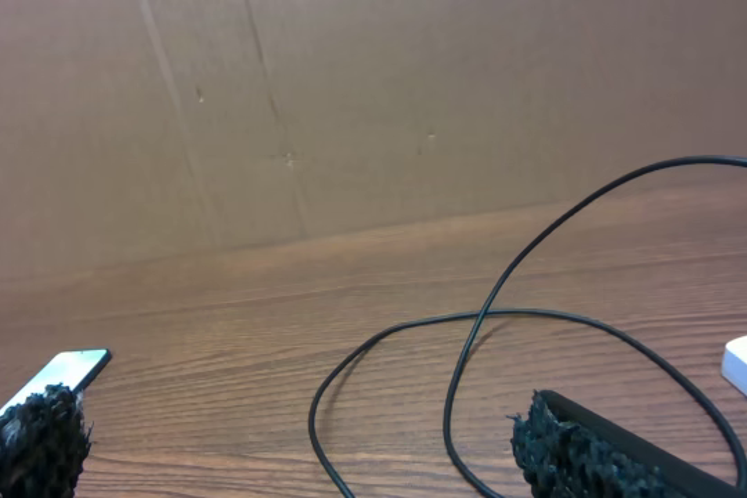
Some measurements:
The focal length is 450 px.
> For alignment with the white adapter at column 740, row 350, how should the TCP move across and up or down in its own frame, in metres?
0.265 m to the right, then 0.102 m down
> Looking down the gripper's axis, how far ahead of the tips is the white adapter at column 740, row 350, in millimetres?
Roughly 155 mm
